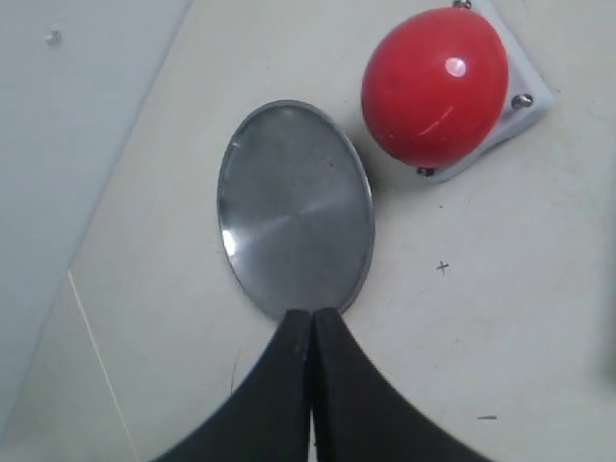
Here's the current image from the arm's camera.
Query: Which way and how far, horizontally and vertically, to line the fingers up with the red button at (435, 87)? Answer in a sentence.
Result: Translate 2.6 inches right and 1.9 inches up.
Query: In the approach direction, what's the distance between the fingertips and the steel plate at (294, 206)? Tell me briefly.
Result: Around 12.2 inches forward.
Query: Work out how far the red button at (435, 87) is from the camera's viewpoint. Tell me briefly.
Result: 9.7 inches from the camera.
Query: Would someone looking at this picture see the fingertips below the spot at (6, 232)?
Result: Yes.
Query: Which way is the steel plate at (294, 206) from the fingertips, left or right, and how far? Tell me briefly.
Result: 0.4 inches left, more or less.
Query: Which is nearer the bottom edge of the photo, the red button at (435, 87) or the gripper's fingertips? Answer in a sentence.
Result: The gripper's fingertips are closer to the bottom edge than the red button at (435, 87).
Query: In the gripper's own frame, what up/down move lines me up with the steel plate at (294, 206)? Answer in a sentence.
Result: It's 2.9 inches down.
